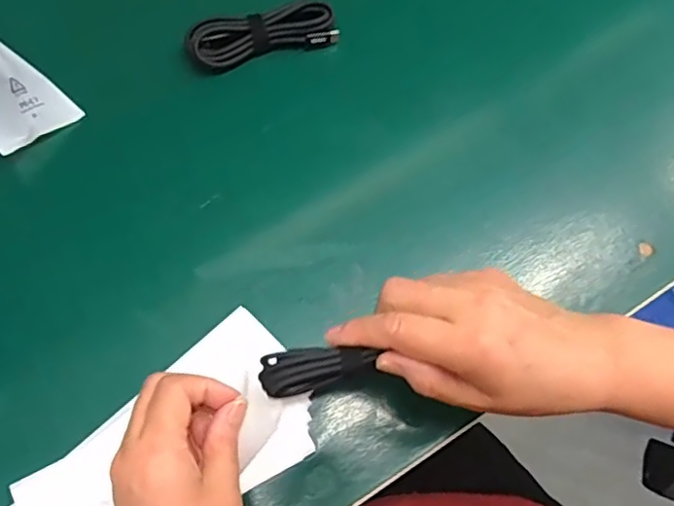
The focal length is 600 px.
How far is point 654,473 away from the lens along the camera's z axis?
35.0cm

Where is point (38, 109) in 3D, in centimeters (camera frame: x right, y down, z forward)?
(-20.6, -9.9, 40.1)

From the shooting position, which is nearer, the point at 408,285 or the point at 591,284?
the point at 408,285

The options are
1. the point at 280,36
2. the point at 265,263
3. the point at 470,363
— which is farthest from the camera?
the point at 280,36

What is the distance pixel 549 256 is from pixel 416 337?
16.6 centimetres

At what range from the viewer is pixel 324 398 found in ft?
1.21

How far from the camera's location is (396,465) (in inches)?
14.19

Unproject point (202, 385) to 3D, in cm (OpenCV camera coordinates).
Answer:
(-7.3, 7.2, 31.3)

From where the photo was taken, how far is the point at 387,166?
17.06 inches

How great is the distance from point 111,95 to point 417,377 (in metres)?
0.47

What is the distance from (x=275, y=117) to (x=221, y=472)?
0.26 meters

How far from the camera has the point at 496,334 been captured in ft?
0.97

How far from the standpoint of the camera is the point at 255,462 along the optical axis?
13.63 inches

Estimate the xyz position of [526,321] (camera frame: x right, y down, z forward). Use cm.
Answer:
(9.5, 3.5, 30.9)

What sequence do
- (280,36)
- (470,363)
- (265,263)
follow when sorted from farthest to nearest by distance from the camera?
(280,36) > (265,263) > (470,363)

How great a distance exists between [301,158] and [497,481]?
30.1 centimetres

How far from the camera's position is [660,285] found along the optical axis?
41.8 centimetres

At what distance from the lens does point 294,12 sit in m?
0.45

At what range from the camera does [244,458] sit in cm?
31.9

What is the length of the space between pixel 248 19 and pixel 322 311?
0.22m

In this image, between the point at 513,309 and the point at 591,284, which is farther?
the point at 591,284

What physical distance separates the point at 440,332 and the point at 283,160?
0.19m

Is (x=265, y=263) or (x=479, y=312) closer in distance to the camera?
(x=479, y=312)
